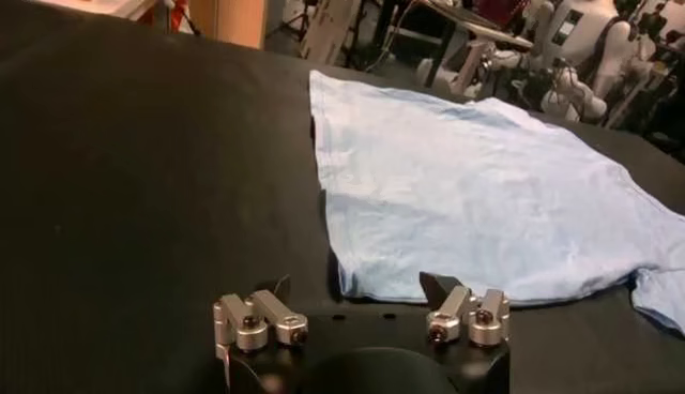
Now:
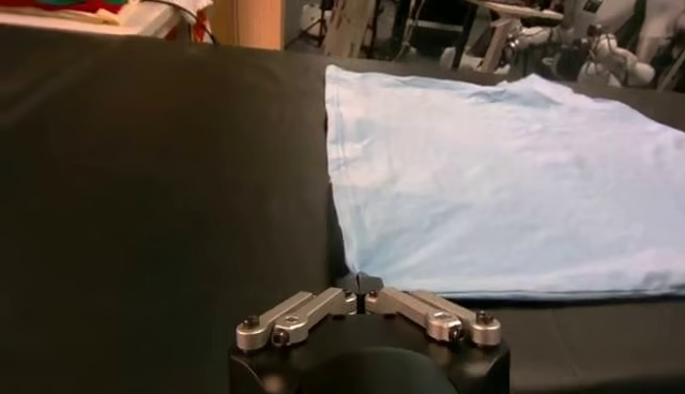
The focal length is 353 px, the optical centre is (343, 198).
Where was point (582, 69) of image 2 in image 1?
[546, 96]
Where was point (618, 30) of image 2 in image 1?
[579, 65]
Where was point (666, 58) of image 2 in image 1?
[618, 94]
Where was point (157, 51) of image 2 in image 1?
[133, 37]
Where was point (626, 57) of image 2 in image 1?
[584, 91]
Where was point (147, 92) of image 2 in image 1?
[120, 80]
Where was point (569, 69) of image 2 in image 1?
[534, 95]
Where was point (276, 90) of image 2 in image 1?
[255, 92]
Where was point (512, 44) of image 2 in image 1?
[485, 64]
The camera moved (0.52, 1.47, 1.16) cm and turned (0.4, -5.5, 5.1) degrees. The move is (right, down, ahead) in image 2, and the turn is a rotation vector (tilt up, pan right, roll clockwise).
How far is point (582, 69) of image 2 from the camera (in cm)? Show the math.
Match in image 1: (546, 96)
Lens distortion: small
Without the rotation = (546, 96) rotated by (-0.4, 5.5, -5.1) degrees = (583, 72)
Shift in y = 72 - 69 = 3 px, too small to triangulate
Estimated depth ≈ 180.8 cm
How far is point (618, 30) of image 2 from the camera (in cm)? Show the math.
Match in image 1: (579, 65)
Lens distortion: small
Without the rotation = (579, 65) rotated by (-0.4, 5.5, -5.1) degrees = (617, 35)
Shift in y = 35 - 30 = 5 px, too small to triangulate
Estimated depth ≈ 166.9 cm
